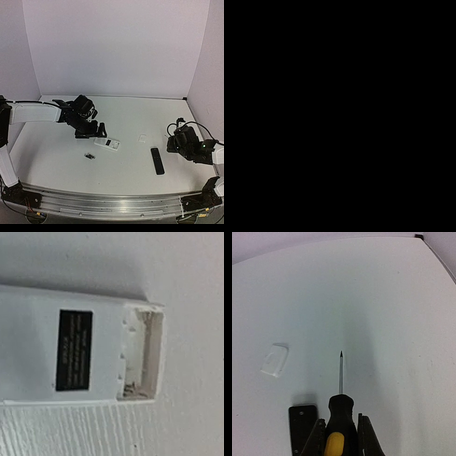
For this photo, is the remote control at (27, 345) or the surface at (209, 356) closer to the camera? the remote control at (27, 345)
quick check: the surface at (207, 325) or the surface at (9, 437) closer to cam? the surface at (9, 437)
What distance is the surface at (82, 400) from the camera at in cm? 17.2cm
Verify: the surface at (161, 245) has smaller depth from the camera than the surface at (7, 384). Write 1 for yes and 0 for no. 0
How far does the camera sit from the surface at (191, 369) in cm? 23.6cm
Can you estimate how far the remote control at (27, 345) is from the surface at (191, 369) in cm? 12.1cm
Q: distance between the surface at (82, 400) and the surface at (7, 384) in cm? 3.8cm
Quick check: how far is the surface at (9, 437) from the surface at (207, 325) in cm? 14.5cm
